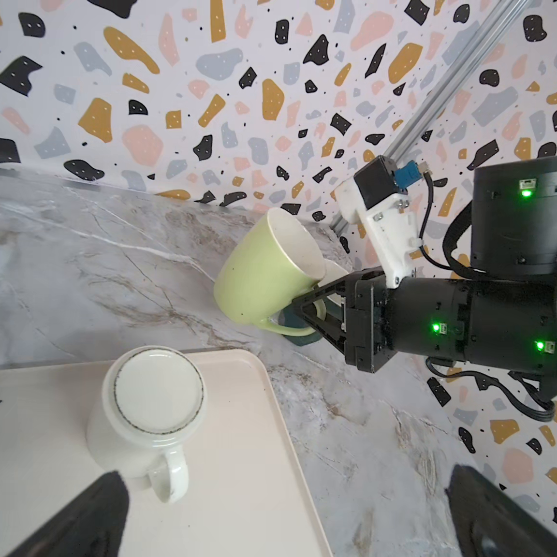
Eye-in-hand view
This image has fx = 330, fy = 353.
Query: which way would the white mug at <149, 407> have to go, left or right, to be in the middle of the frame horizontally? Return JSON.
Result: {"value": "right"}
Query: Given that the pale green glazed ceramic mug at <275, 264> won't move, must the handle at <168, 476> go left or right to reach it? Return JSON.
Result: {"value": "right"}
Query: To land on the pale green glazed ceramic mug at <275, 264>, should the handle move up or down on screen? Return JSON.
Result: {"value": "up"}
